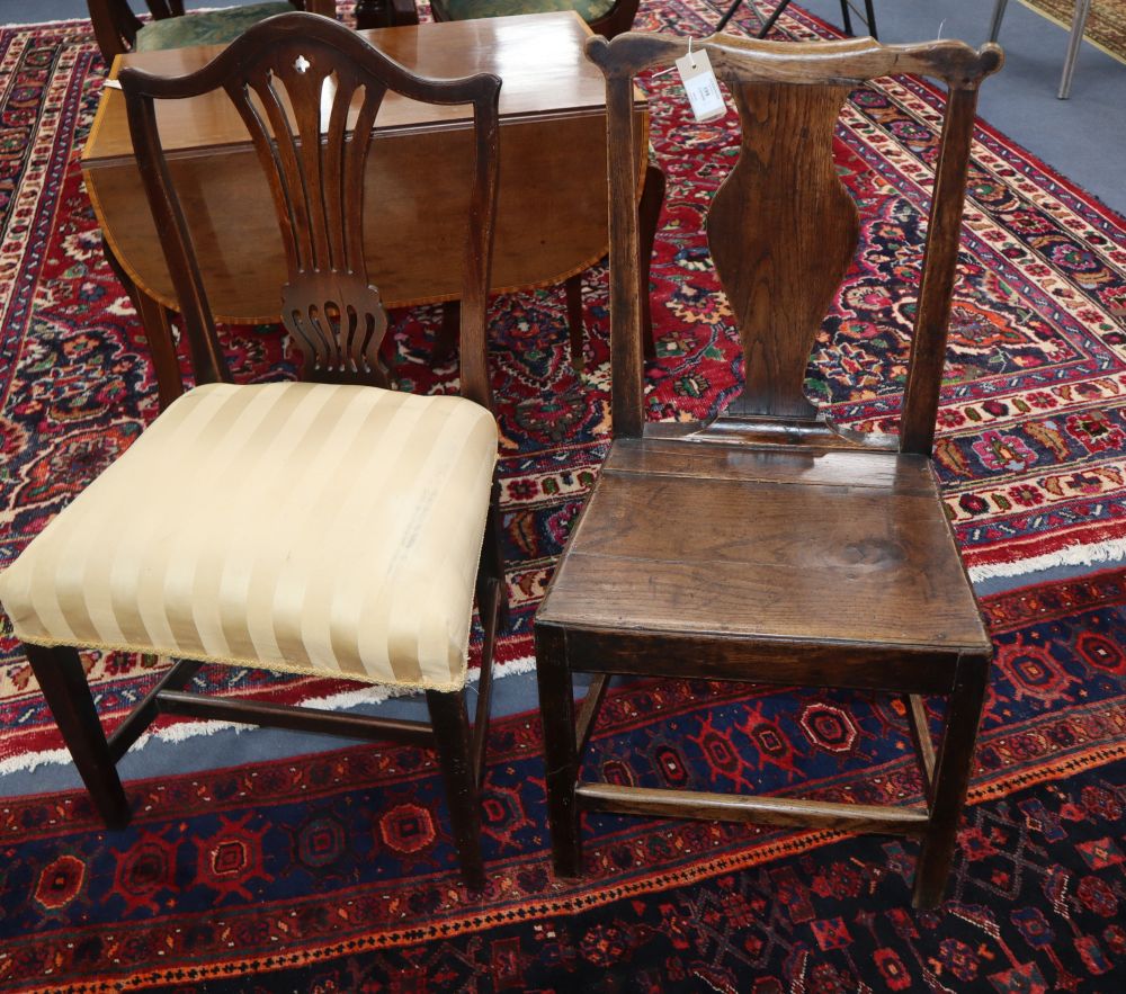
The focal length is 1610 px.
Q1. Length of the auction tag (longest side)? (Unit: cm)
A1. 8

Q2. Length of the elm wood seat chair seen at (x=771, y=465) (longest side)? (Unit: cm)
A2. 90

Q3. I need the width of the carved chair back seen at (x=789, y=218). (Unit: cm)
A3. 47

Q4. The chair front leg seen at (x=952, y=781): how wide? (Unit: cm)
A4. 4

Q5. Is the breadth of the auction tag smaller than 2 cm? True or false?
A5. False

